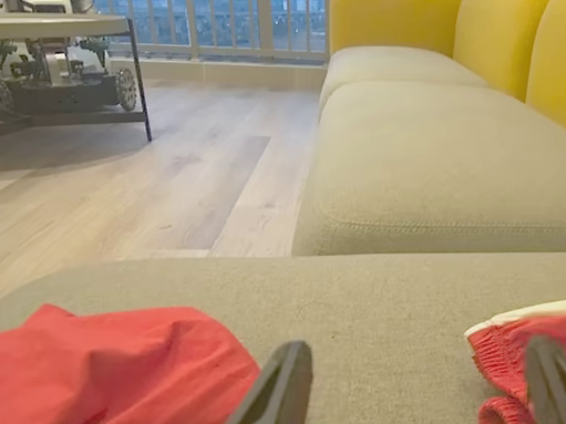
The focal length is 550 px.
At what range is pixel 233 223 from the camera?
1515 mm

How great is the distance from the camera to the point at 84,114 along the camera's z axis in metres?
2.334

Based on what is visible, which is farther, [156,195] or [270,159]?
[270,159]

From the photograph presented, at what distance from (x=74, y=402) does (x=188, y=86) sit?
3132 mm

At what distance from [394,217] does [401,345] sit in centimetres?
38.0

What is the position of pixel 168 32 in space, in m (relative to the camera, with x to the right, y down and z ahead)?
(-0.647, -1.056, 3.575)

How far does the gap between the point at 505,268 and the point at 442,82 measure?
4.174 feet

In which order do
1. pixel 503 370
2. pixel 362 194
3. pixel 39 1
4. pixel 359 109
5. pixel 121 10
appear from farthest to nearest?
1. pixel 121 10
2. pixel 39 1
3. pixel 359 109
4. pixel 362 194
5. pixel 503 370

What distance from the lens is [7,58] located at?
8.445 feet

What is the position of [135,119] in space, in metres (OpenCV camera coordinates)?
(-0.544, -0.349, 2.308)

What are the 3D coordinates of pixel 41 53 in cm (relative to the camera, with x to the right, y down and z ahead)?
(-98.5, -65.5, 261.9)

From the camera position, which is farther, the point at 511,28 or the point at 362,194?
the point at 511,28

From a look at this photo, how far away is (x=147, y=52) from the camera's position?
3.630 meters

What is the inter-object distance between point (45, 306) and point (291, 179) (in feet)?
4.805

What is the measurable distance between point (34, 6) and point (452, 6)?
5.579 feet

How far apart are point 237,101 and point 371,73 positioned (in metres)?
1.334

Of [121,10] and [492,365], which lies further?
[121,10]

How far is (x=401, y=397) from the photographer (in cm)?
29.3

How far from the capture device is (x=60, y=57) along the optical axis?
266.4 cm

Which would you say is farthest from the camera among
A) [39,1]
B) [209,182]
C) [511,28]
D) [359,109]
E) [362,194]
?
[39,1]

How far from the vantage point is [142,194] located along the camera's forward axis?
1.732 meters

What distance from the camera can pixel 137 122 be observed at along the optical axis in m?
2.306

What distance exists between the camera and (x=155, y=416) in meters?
0.254
